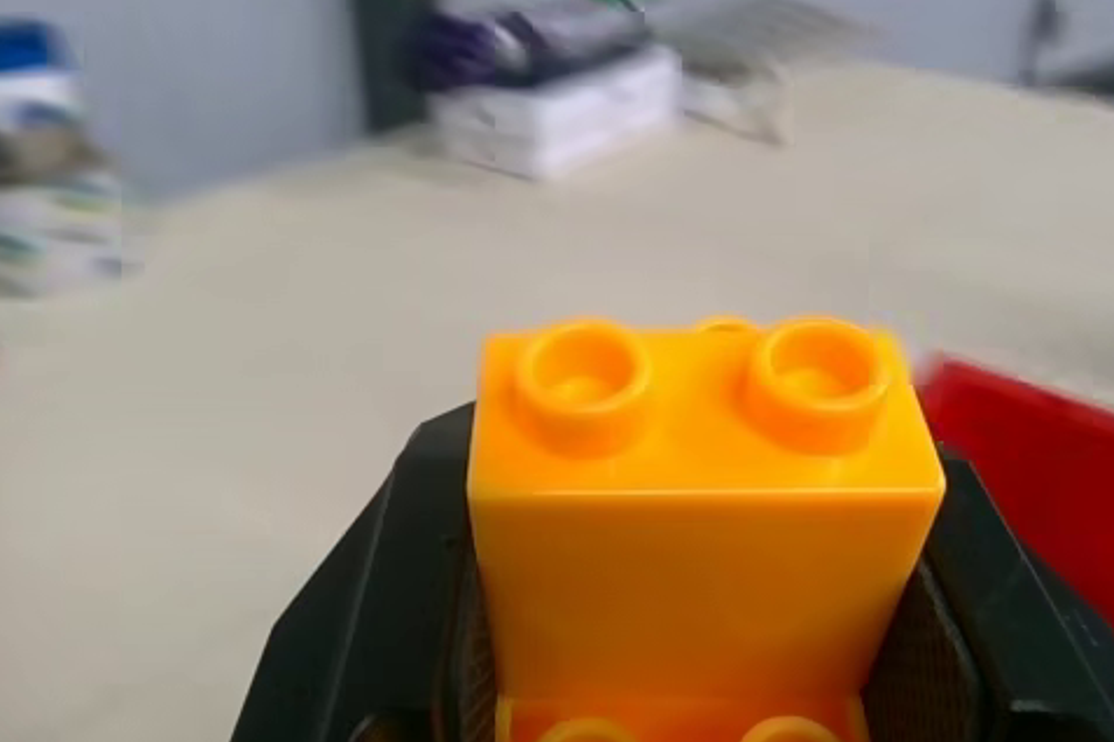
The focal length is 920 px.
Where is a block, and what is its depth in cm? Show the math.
Pixel: (701, 500)
Opposite edges: (470, 511), (935, 507)
Size in the image = √((935 − 470)² + (511 − 507)²) = 465 px
Real size ≈ 3.3 cm
Depth = focal length × real size / size in the image = 920 × 3.3 / 465 = 6.5 cm
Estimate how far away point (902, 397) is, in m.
0.071
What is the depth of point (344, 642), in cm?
6.1
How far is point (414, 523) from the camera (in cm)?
7.0
